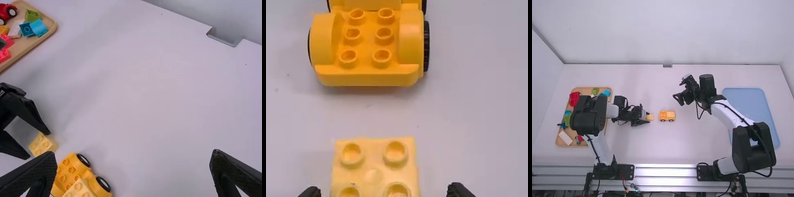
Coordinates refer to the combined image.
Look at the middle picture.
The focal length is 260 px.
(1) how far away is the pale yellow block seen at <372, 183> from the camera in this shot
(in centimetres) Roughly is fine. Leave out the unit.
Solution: 9
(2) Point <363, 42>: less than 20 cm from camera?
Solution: yep
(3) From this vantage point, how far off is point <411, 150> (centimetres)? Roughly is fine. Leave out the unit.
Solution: 10
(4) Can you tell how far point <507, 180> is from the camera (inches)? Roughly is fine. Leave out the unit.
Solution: 4
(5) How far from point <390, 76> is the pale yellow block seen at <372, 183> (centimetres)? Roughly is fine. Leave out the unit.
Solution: 5
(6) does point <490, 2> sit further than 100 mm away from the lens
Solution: yep
